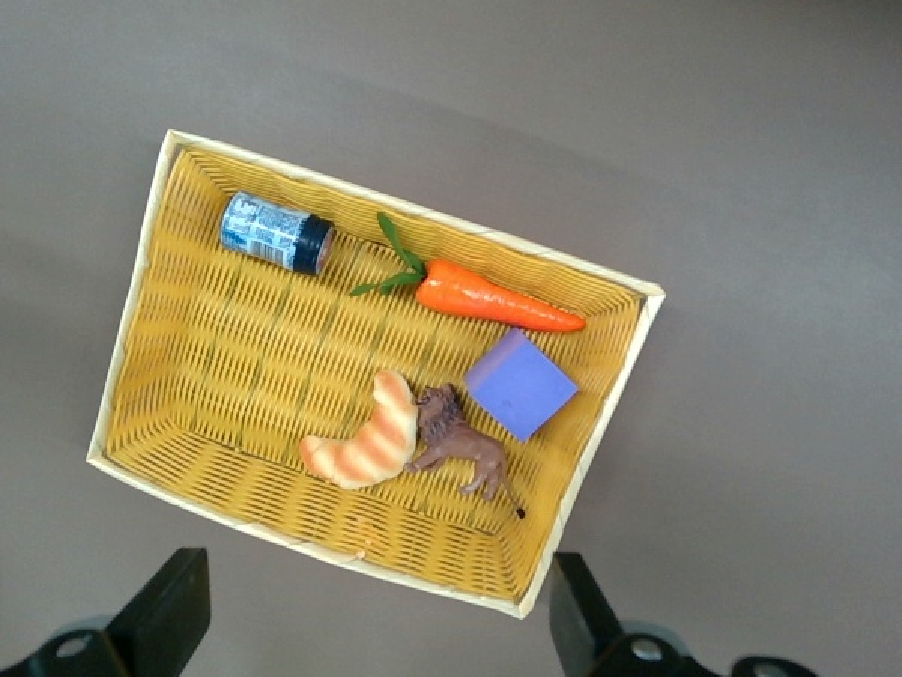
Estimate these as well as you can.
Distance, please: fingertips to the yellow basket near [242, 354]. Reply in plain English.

38.8 cm away.

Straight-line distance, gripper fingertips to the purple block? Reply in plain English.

Around 29.8 cm, I'd say.

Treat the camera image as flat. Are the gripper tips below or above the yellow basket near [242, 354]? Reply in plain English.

The gripper tips appear below the yellow basket near [242, 354] in the camera image.

